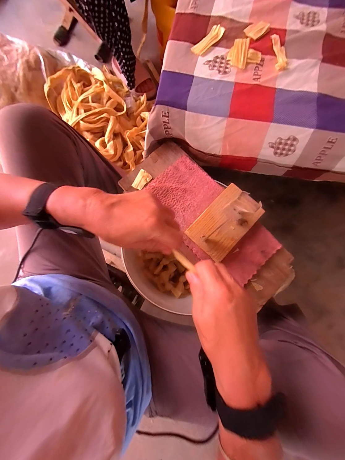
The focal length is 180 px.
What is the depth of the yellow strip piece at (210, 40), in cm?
33.9
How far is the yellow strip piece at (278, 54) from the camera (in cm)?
33.8
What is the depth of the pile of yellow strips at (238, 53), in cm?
33.0
